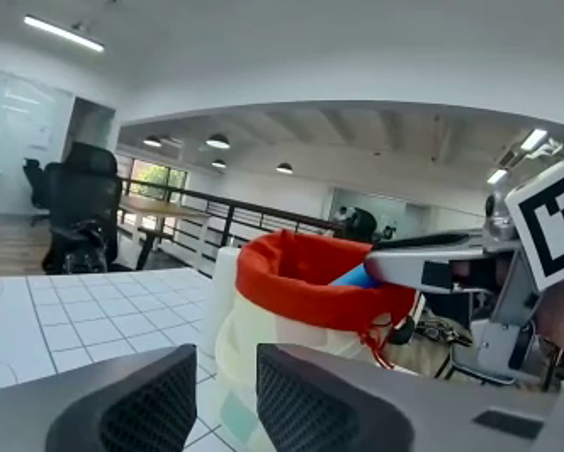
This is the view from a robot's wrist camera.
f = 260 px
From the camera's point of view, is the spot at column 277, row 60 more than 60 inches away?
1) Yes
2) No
1

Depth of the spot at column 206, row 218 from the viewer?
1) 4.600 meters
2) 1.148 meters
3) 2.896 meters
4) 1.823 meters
3

